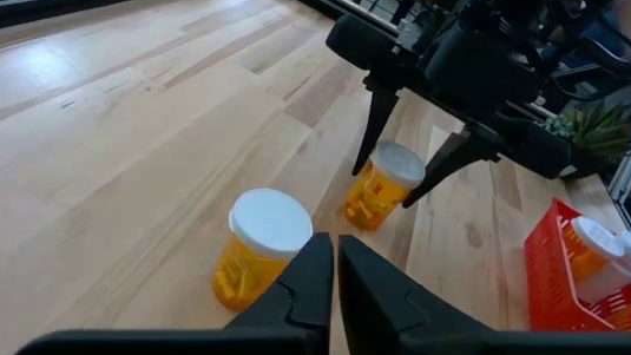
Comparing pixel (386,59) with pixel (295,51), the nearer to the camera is pixel (386,59).
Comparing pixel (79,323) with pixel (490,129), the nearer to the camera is pixel (79,323).
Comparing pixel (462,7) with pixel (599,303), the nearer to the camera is pixel (462,7).
